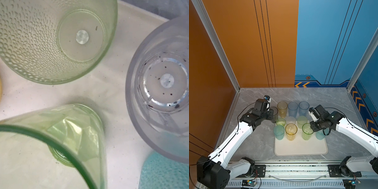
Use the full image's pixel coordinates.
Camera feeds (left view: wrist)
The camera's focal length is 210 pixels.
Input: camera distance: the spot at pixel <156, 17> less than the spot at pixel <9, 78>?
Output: Yes
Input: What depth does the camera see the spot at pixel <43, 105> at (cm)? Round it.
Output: Approximately 23 cm
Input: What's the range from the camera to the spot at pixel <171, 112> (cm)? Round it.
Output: Approximately 21 cm
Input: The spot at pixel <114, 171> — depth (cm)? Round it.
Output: Approximately 23 cm
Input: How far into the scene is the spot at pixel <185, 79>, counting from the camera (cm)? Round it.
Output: Approximately 21 cm
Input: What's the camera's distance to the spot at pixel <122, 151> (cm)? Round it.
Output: Approximately 22 cm
